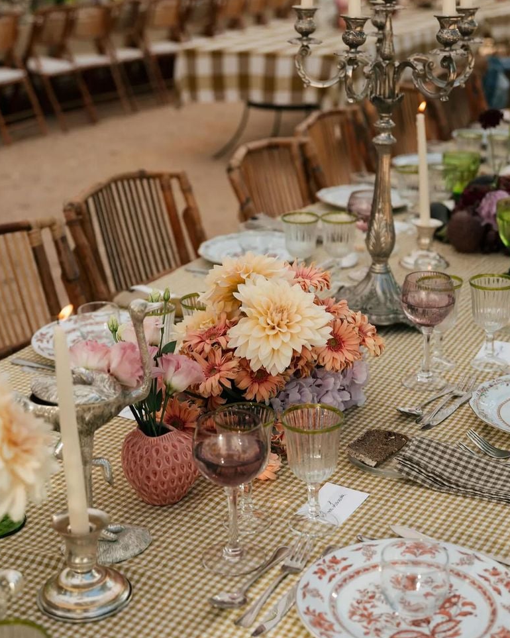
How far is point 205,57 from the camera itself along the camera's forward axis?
5.38 meters

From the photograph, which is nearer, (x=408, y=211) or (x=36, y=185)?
(x=408, y=211)

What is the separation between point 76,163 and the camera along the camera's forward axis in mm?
6293

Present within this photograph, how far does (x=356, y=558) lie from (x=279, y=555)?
0.32ft

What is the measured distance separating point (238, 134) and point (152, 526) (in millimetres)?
5927

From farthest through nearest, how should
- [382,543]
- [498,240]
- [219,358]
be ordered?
1. [498,240]
2. [219,358]
3. [382,543]

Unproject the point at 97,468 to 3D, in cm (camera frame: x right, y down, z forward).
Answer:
(-22, 21, 133)

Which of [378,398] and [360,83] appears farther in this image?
[360,83]

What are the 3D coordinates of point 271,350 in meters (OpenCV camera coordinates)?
(0.02, 0.04, 1.24)

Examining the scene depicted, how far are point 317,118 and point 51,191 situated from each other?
9.68 feet

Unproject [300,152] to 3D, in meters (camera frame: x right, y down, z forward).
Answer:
(0.14, -0.50, 2.83)

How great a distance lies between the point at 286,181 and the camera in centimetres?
284

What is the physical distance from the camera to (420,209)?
2.03 meters

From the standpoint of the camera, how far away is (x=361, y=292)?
180 centimetres

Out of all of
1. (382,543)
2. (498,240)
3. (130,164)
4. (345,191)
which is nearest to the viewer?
(382,543)

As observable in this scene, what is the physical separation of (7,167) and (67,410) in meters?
5.64

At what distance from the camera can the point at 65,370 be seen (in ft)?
2.92

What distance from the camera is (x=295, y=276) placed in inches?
54.5

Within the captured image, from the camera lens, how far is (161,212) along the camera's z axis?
8.44 feet

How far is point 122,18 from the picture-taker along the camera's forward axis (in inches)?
300

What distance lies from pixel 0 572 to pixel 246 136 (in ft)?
20.4

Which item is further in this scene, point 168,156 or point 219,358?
point 168,156

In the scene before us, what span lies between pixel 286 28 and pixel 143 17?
5.99 ft
